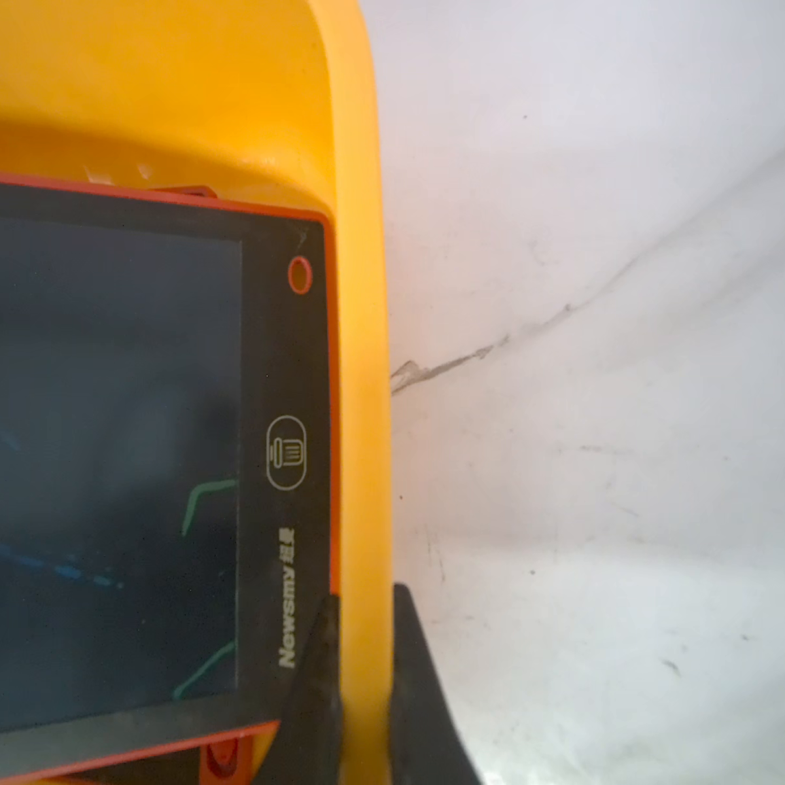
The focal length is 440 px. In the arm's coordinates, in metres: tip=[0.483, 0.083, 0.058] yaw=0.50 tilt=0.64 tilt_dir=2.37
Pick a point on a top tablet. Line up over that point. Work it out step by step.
Top tablet: at (9, 443)
Spot straight below the gripper: (381, 573)
Gap right in the image: about -0.075 m
Gap up in the image: about 0.036 m
Image right, in the arm's axes = (cos(yaw), sin(yaw)) = (cos(0.50), sin(0.50)) = (0.878, 0.479)
Image up, in the arm's axes = (-sin(yaw), cos(yaw)) = (-0.479, 0.878)
Move = gap right * image right + gap up * image up = -0.075 * (0.878, 0.479) + 0.036 * (-0.479, 0.878) = (-0.083, -0.004) m
Target = tip + move = (0.483, 0.083) + (-0.083, -0.004) = (0.400, 0.079) m
Length of the move = sqrt((-0.083)^2 + (-0.004)^2) = 0.083 m
Lined up before the move (within 0.02 m)? 0.083 >= 0.02, so no
